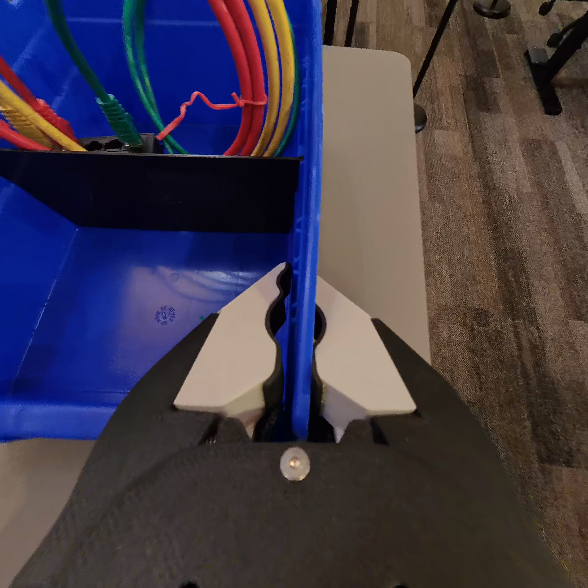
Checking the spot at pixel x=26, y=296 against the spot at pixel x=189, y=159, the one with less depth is the spot at pixel x=189, y=159.
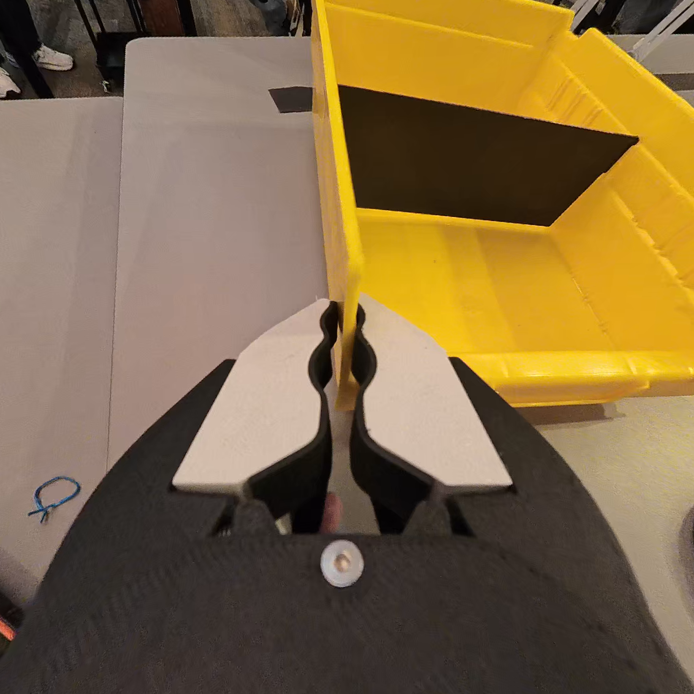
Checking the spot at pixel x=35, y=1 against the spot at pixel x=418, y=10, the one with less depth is the spot at pixel x=418, y=10.
